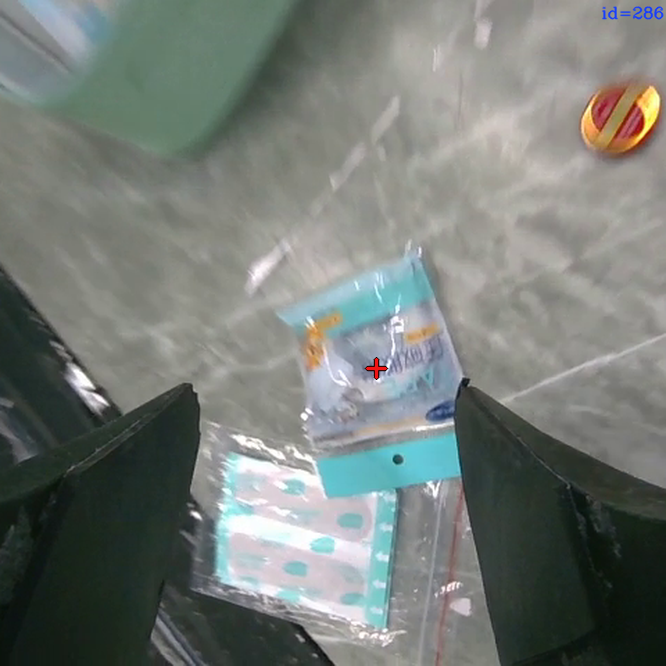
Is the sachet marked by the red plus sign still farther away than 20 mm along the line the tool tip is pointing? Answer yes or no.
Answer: yes
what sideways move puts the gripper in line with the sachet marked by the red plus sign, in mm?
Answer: 18 right
